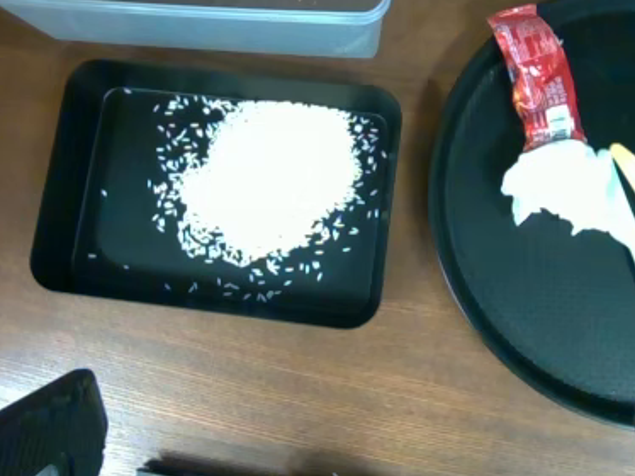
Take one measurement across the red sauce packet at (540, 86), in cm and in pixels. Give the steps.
True size ≈ 11.5 cm
Opposite edges: (518, 7), (556, 140)
Apparent size = √((556 - 518)² + (140 - 7)²) = 138 px
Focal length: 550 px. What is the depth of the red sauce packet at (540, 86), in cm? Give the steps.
Depth = focal length × true size / apparent size = 550 × 11.5 / 138 = 45.8 cm
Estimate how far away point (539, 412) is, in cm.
42.6
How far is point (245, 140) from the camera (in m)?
0.464
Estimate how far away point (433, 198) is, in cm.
43.5
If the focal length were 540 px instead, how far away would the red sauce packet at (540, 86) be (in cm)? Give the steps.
Depth = focal length × true size / apparent size = 540 × 11.5 / 138 = 45.0 cm
